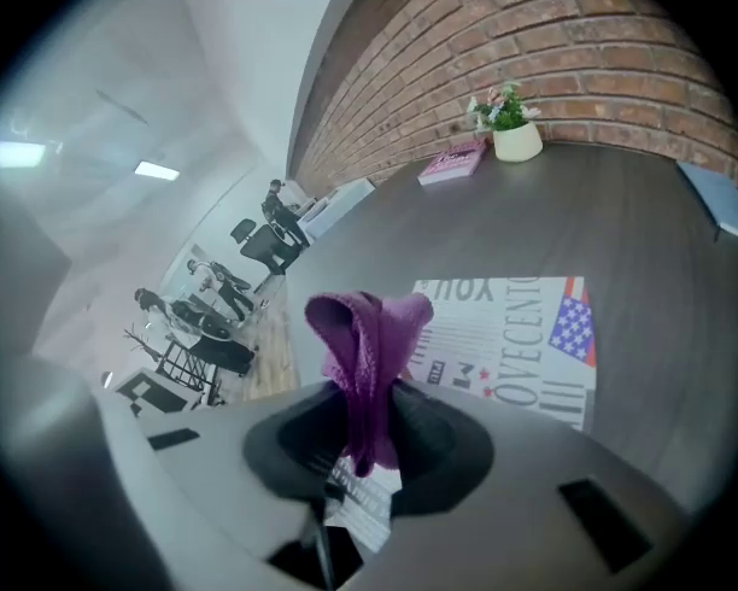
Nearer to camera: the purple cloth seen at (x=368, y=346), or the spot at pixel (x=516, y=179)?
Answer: purple cloth seen at (x=368, y=346)
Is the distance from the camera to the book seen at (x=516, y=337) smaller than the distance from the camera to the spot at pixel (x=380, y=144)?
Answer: Yep.
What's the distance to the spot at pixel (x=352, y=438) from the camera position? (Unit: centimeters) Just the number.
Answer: 9.0
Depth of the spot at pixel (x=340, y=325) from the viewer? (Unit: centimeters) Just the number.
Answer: 9.9
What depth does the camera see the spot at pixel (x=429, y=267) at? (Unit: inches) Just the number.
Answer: 10.6
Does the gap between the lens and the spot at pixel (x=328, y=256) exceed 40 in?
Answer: Nope.
